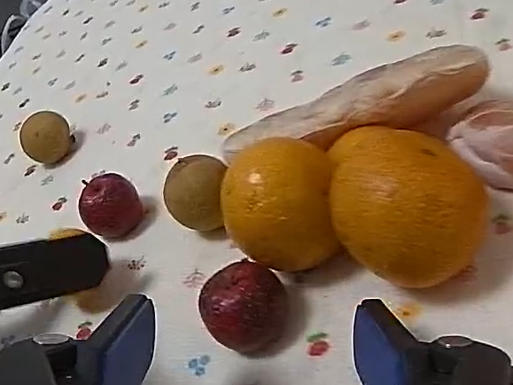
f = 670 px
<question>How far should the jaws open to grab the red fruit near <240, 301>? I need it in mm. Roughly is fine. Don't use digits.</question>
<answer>Twenty-five millimetres.</answer>
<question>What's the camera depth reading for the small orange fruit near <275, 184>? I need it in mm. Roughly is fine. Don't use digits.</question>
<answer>One hundred eighty-five millimetres.</answer>
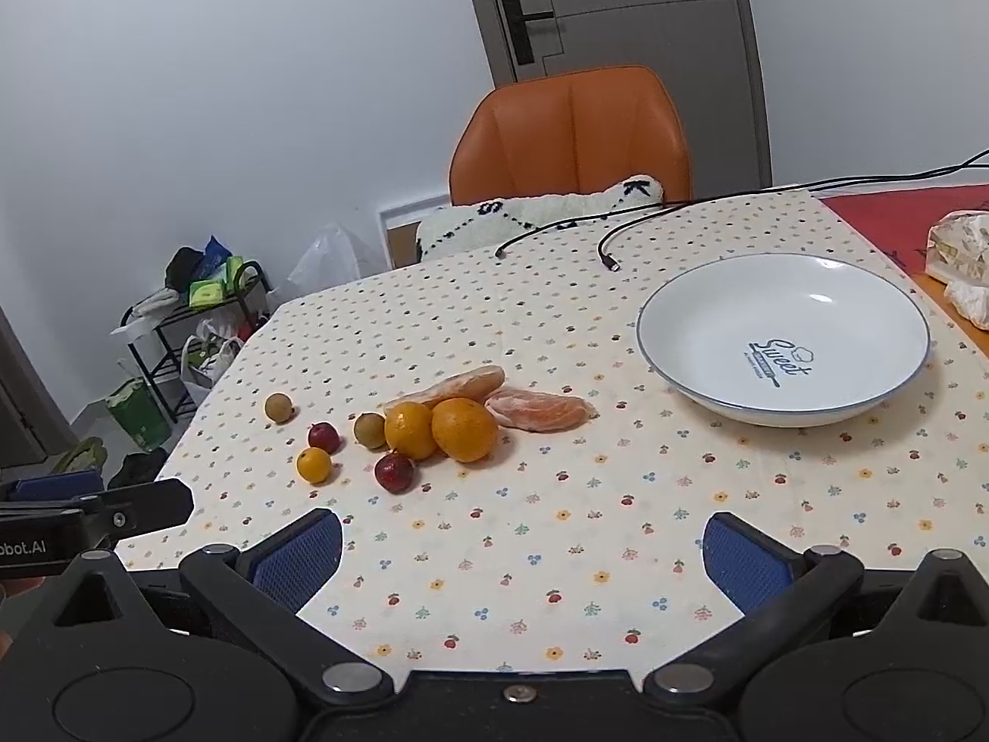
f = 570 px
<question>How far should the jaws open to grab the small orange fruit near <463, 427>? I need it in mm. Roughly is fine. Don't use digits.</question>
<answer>Forty-six millimetres.</answer>
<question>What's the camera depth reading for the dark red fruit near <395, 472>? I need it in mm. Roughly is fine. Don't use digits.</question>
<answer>Three hundred fifty-seven millimetres.</answer>
